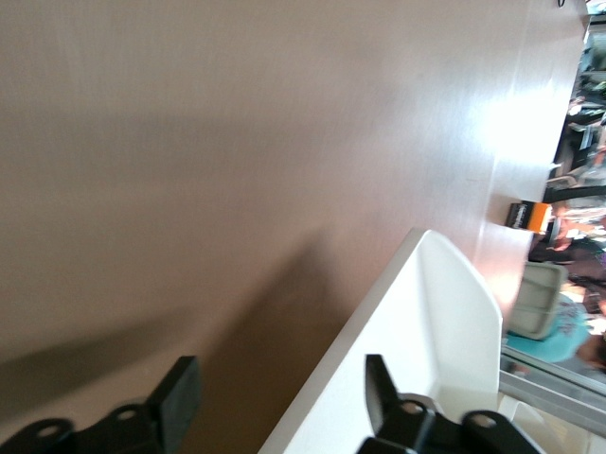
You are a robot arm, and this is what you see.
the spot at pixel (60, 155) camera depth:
140 mm
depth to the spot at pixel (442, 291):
303 mm
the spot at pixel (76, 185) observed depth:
148 mm
